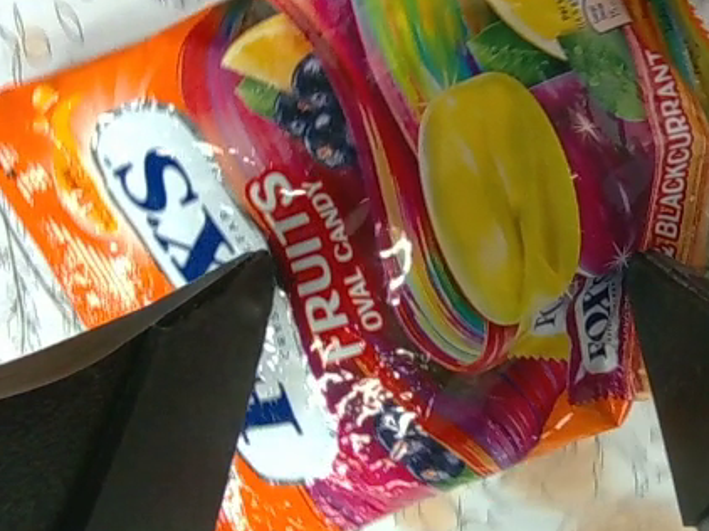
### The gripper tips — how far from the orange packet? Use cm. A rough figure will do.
2

